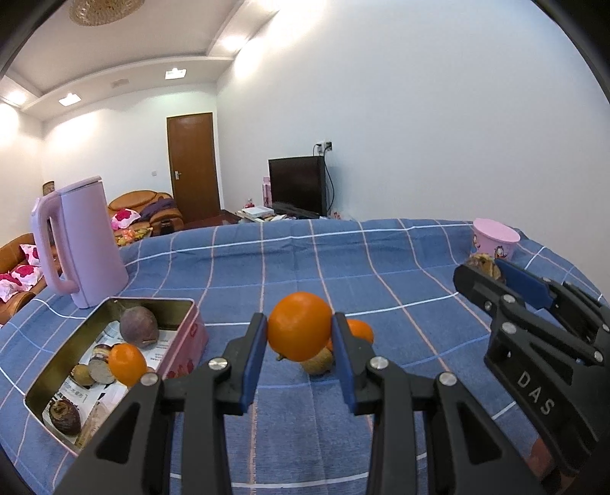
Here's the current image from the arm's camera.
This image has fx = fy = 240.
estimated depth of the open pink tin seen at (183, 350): 7.1 inches
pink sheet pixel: not in this picture
